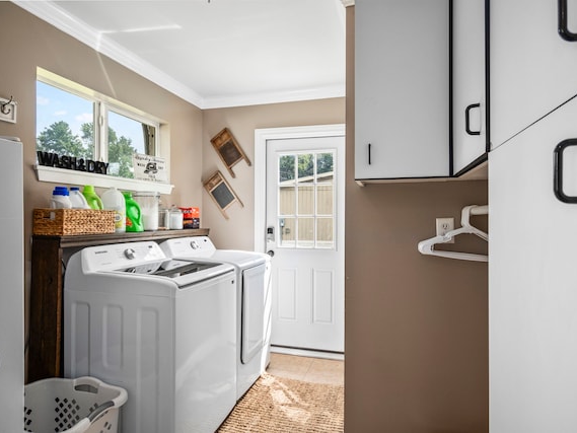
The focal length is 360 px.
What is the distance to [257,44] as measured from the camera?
2.44 meters

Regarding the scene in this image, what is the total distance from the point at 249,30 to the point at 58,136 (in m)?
1.33

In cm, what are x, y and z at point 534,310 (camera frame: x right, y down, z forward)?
(36, 14, 53)

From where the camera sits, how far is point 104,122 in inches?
100.0

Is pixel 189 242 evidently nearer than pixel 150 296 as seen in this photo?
No

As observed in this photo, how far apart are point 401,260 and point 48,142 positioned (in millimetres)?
2077

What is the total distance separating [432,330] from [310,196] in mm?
2018

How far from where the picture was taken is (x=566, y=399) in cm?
43

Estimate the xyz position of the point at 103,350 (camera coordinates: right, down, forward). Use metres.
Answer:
(-0.94, 0.68, 1.87)

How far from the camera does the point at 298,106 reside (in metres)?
3.36

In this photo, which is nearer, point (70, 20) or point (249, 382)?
point (70, 20)

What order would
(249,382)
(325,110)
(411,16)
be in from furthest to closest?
(325,110) > (249,382) > (411,16)

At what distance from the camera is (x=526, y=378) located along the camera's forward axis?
551 millimetres

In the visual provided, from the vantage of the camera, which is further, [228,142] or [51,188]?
[228,142]

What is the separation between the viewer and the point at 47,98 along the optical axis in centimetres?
218

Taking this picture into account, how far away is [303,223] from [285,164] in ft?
1.93

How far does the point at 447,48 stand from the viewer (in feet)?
4.01

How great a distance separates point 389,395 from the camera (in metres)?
1.57

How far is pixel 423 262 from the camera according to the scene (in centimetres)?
154

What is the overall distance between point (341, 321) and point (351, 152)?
2.01 m

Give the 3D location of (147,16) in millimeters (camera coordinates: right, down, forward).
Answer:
(-809, -1150, 2117)

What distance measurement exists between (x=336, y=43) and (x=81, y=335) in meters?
2.32

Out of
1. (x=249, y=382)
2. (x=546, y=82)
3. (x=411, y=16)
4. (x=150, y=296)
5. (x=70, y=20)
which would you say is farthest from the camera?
(x=249, y=382)
